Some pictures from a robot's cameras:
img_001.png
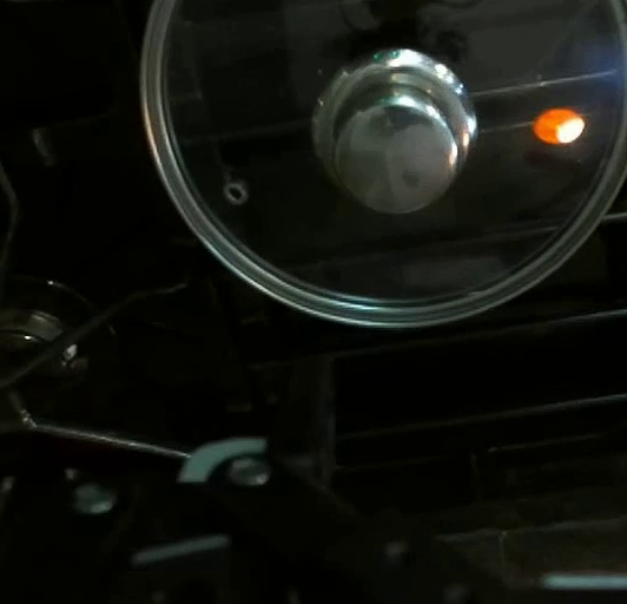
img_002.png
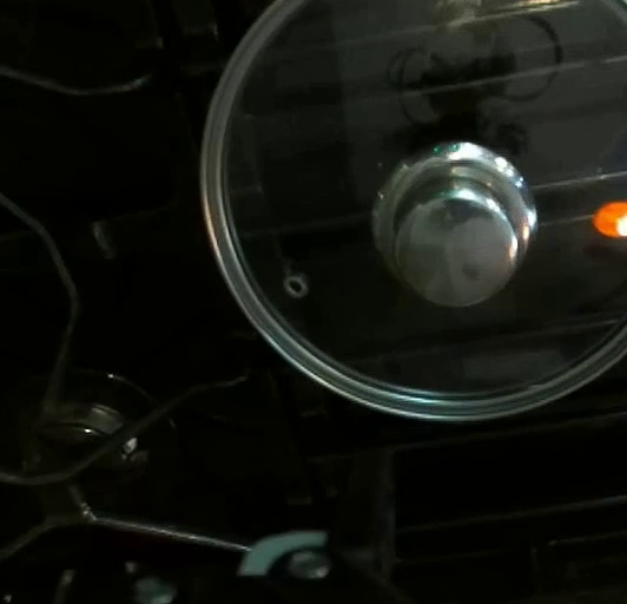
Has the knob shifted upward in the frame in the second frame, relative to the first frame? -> No.
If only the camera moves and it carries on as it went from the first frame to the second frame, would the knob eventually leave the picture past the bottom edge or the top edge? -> The bottom edge.
